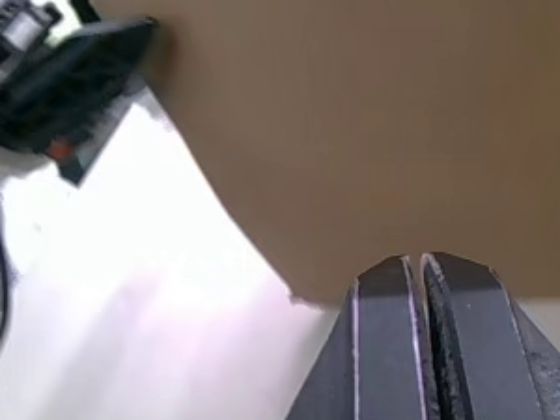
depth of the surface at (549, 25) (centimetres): 14.6
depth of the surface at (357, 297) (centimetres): 8.0
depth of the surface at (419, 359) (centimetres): 7.1
